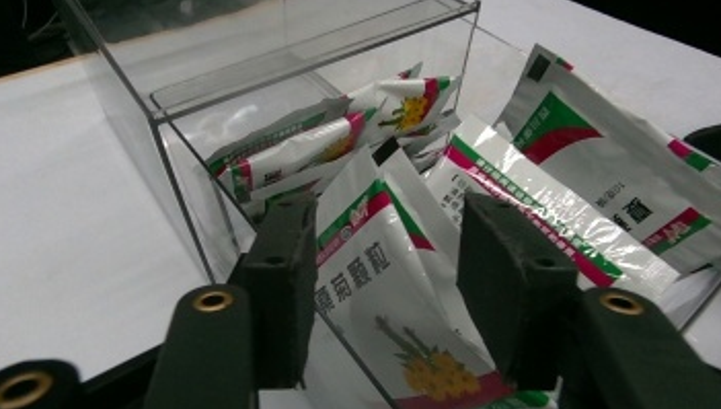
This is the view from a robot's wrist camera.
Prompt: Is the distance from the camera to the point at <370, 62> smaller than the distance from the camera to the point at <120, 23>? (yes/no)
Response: yes

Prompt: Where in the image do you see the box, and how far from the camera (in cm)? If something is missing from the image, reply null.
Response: <218, 50>, 33.3 cm

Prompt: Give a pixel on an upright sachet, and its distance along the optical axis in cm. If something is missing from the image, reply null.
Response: <393, 296>, 10.8 cm

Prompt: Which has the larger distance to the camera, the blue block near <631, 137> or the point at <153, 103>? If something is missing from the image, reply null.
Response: null

